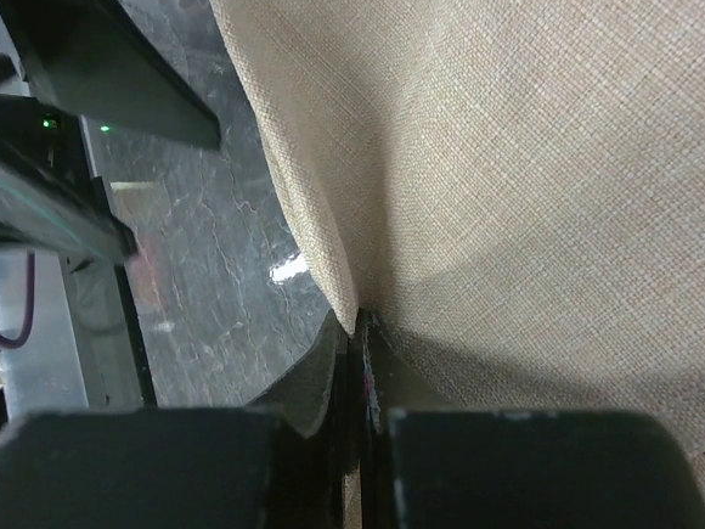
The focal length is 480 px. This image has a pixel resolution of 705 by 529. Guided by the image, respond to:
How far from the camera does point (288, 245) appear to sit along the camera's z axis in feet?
0.61

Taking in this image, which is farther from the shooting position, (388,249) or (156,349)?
(156,349)

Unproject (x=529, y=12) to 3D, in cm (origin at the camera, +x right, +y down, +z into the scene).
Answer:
(3.9, -5.6, 10.3)

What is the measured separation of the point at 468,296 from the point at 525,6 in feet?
0.22

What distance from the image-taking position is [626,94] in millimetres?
93

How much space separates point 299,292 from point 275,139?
69mm

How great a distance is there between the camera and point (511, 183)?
0.354ft

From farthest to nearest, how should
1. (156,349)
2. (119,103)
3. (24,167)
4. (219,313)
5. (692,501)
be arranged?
(156,349)
(219,313)
(119,103)
(24,167)
(692,501)

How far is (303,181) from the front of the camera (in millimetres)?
132

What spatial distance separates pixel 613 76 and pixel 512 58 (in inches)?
0.87

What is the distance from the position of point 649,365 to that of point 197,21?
0.22 meters

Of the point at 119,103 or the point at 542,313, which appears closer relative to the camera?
the point at 542,313

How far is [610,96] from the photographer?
0.09m

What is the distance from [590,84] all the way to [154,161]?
23.1cm

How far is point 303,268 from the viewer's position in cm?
18.0

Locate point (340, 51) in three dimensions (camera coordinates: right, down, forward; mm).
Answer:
(-3, -60, 133)

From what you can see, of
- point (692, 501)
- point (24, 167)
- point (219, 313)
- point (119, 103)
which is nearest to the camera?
point (692, 501)

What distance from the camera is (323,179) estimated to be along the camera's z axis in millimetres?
137

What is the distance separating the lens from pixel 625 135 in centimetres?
9.3

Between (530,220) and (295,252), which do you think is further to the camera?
(295,252)

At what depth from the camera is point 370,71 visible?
13.2 cm

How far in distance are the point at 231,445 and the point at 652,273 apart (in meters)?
0.09

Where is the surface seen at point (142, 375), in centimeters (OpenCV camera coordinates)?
(-13.7, 7.2, 31.3)
